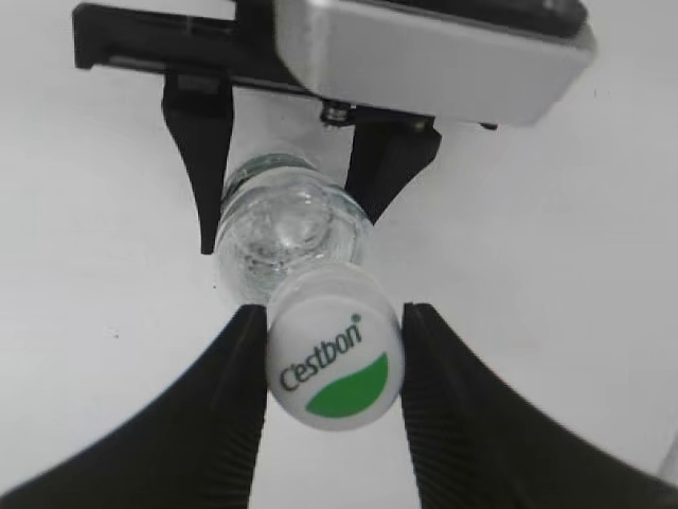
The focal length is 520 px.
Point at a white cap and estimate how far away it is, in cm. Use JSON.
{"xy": [334, 362], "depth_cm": 10.5}
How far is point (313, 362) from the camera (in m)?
0.105
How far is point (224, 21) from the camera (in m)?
0.176
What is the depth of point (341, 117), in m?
0.175
